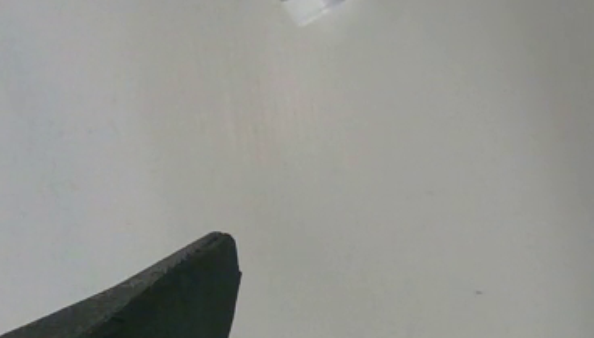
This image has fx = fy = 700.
Query: Work out how far the point at (449, 76) is from the camera's viewpoint. Use centimeters.
Result: Somewhere near 30.5 centimetres.
Query: How far does the point at (517, 319) lie from the point of view of this shot in centimeters?
Result: 28.8 centimetres from the camera.
Query: What depth does the camera see the point at (346, 303) at in centimeters?
Result: The depth is 33.3 centimetres.
Query: Tell me whether the point at (126, 301) is closer to the camera than the point at (472, 191). Yes or no?
Result: Yes.
Query: I'm wondering how far the point at (472, 191) is from the point at (126, 301). Use centimeters.
Result: It's about 21.6 centimetres.
Query: Which is at a greater distance from the camera, the point at (551, 321) or the point at (347, 128)?
Result: the point at (347, 128)
